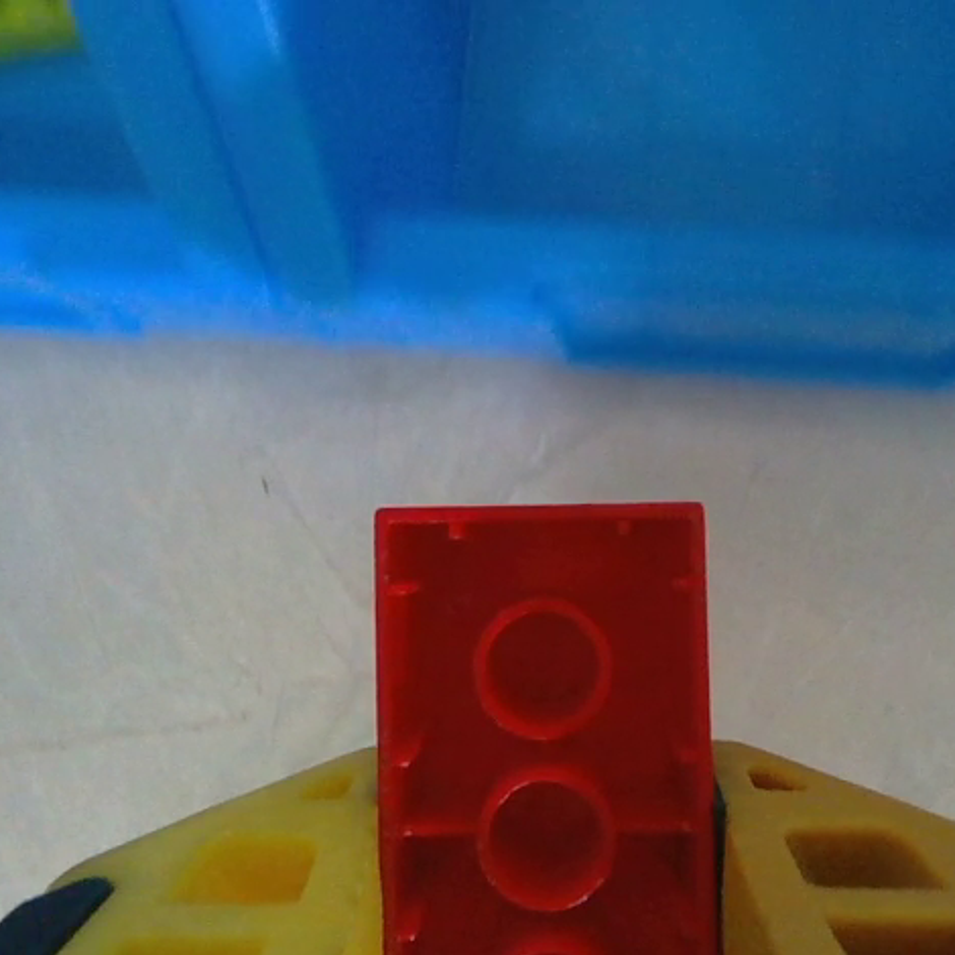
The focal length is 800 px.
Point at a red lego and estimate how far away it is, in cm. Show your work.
Position in the image: (549, 762)
Edges: (380, 745), (709, 738)
Apparent size = √((709 − 380)² + (745 − 738)²) = 329 px
Actual size ≈ 3.0 cm
Distance = focal length × actual size / apparent size = 800 × 3.0 / 329 = 7.3 cm
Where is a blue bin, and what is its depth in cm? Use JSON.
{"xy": [882, 192], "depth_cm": 17.0}
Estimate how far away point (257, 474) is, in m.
0.18
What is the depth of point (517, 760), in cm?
7.2
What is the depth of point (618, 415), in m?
0.17
